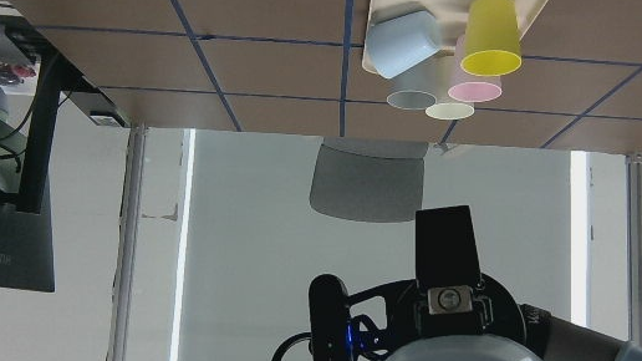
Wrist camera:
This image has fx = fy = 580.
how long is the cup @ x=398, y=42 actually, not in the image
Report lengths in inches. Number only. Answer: 4.0
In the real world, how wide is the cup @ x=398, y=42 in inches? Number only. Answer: 2.6
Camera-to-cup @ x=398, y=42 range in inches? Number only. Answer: 30.9
